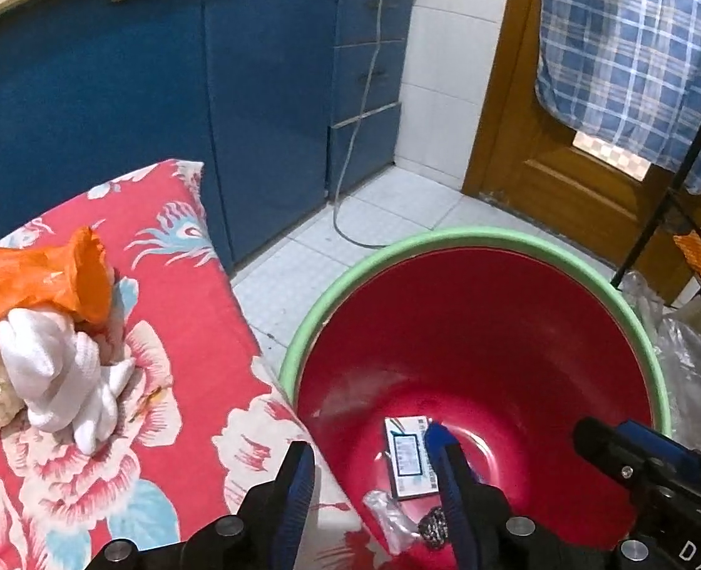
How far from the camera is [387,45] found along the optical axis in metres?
1.029

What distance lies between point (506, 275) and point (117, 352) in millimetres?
258

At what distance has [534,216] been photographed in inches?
48.48

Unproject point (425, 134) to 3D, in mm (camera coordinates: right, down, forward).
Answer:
(258, -550, 1303)

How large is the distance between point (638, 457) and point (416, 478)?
29.5 cm

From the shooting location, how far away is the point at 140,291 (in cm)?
20.0

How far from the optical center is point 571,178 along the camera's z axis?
42.09 inches

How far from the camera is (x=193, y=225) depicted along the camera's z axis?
0.793 feet

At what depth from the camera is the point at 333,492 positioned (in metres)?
0.128

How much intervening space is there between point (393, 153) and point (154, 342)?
1.369 m

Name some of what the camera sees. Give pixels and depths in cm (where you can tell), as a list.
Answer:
- red floral cloth-covered table (149, 525): 11.3 cm
- orange plastic bag (24, 287)
- white knotted cloth (58, 362): 11.0 cm

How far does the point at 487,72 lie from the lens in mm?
1039

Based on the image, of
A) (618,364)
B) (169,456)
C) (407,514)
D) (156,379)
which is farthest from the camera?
(407,514)

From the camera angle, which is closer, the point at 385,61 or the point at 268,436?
the point at 268,436

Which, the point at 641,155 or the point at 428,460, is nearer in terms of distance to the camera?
the point at 428,460

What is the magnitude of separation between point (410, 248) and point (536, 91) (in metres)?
1.040

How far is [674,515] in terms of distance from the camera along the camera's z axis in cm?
6.4

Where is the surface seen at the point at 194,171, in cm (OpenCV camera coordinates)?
(-14.8, -11.2, 33.7)
